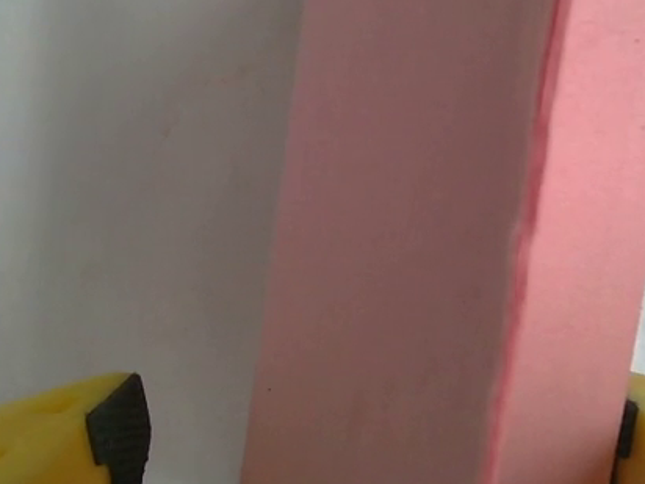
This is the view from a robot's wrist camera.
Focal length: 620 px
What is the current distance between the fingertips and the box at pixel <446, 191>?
3.9 cm.
